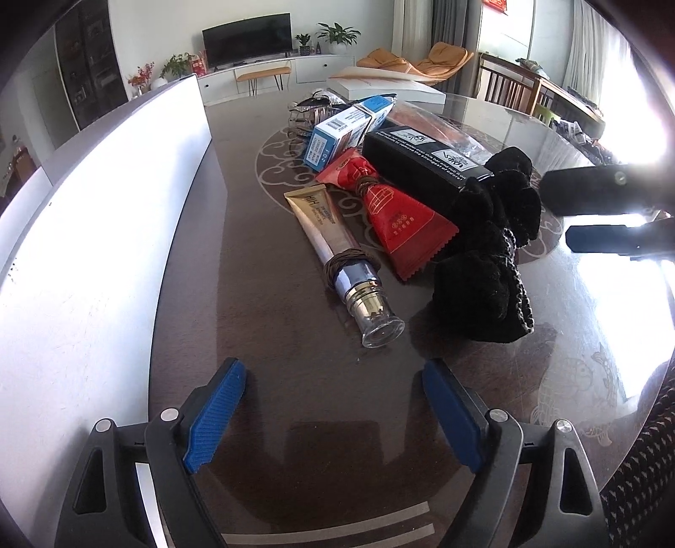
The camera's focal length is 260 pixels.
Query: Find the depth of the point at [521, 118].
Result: 430 millimeters.
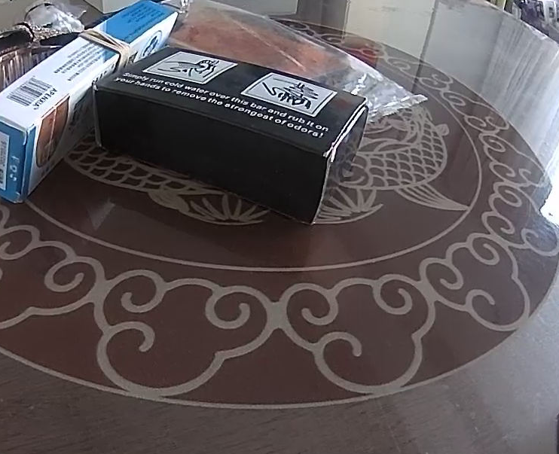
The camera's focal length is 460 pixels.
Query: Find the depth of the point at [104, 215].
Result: 169 millimeters.
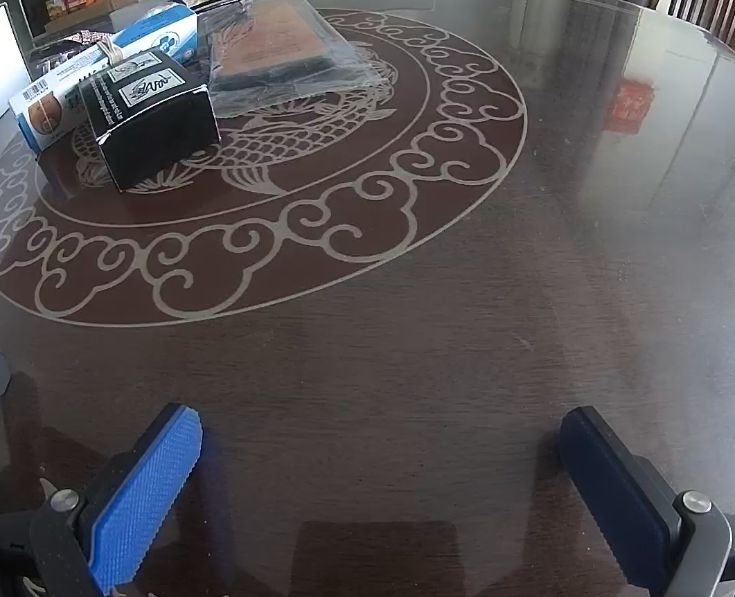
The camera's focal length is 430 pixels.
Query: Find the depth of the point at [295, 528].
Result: 100 millimeters.
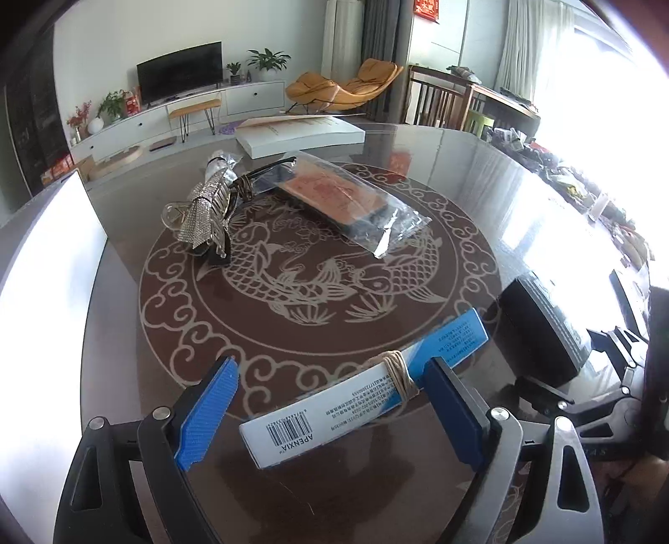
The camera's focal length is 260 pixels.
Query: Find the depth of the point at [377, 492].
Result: 111 millimeters.
